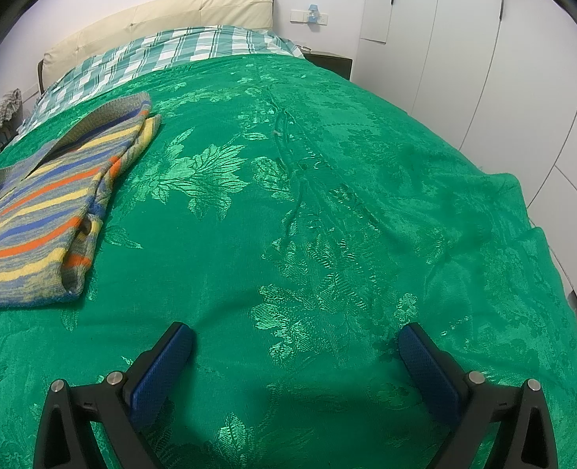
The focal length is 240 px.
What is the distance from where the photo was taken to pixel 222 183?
147mm

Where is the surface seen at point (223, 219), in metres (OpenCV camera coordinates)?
(-0.035, -0.008, 0.128)

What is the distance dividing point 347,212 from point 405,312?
64 millimetres

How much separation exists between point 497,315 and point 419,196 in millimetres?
96

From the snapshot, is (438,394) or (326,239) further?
(326,239)

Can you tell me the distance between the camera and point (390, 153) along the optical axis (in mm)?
184

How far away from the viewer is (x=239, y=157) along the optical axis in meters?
0.166

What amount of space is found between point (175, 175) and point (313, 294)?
12.4cm

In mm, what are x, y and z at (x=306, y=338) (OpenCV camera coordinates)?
(7, 41, 89)

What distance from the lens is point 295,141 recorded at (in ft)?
0.606

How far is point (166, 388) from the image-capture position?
0.211 feet

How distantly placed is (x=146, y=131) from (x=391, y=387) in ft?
0.904

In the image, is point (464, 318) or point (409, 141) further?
point (409, 141)

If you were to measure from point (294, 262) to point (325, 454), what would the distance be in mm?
85

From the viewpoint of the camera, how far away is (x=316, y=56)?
1127mm

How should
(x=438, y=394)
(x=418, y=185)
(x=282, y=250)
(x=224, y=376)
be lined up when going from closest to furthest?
(x=438, y=394) → (x=224, y=376) → (x=282, y=250) → (x=418, y=185)

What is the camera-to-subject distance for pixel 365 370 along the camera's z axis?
3.17 inches

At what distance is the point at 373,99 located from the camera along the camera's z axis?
0.295 metres

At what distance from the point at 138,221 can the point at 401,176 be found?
0.182m

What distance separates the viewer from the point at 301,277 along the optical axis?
107 mm

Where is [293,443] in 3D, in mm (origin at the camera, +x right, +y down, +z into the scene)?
(1, 74, 62)

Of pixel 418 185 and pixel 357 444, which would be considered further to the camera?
pixel 418 185

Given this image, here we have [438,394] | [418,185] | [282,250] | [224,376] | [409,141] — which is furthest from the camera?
[409,141]
